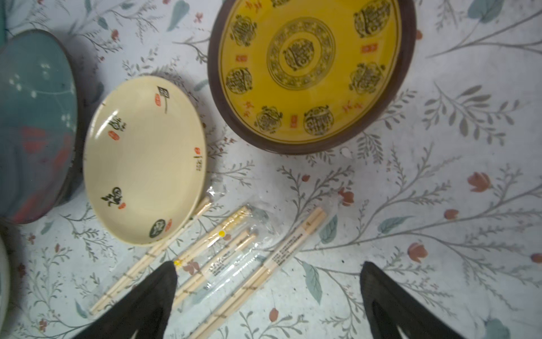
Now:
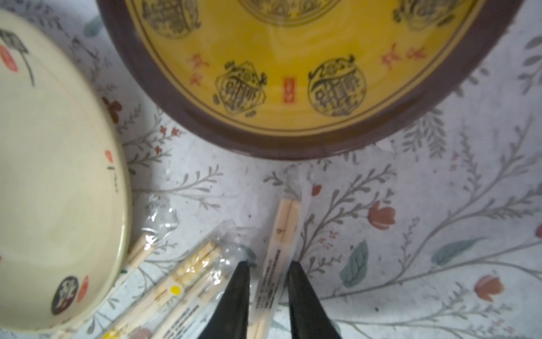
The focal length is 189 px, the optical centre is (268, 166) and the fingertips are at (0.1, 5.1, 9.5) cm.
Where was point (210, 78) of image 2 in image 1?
[254, 113]
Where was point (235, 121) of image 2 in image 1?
[264, 135]
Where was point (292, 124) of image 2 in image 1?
[294, 138]
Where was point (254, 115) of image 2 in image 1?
[274, 133]
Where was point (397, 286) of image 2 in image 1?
[356, 246]
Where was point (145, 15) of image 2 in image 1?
[227, 83]
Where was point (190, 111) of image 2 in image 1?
[243, 129]
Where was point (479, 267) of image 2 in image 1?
[409, 236]
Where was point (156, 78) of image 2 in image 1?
[228, 112]
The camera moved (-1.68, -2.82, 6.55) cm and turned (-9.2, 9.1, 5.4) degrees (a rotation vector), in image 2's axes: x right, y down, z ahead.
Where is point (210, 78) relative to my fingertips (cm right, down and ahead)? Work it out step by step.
Match in image 1: (254, 113)
Lens distortion: small
Corrected for the turn = (254, 113) rotated by (9.2, -9.1, -5.4) degrees = (214, 80)
Disparity in x = 214 - 210 = 4 px, too small to triangulate
Depth: about 8.2 cm
Right of the camera: about -2.5 cm
Down from the camera: about -3.5 cm
Offset = (right, down, depth) - fingertips = (-2.5, -3.5, 8.2) - (0.1, 5.1, 9.5) = (-2.6, -8.6, -1.3) cm
Is that point where the fingertips would close? no
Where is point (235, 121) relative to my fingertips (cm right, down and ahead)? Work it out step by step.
Match in image 1: (264, 135)
Lens distortion: small
Corrected for the turn = (264, 135) rotated by (9.2, -9.1, -5.4) degrees = (228, 104)
Disparity in y = 104 - 121 = -17 px
Pixels from centre = 104 - 166 = -62 px
Depth = (focal length * move down - pixels from centre * move ahead) / disparity = (189 * (-2.82) - (-62) * 6.55) / (-17) = (-532.98 - (-406.1)) / (-17) = -126.88 / (-17) = 7.5 cm
Right of the camera: about -1.3 cm
Down from the camera: about -1.6 cm
Offset = (right, down, depth) - fingertips = (-1.3, -1.6, 7.5) - (0.1, 5.1, 9.5) = (-1.4, -6.7, -2.0) cm
Is that point where the fingertips would close? no
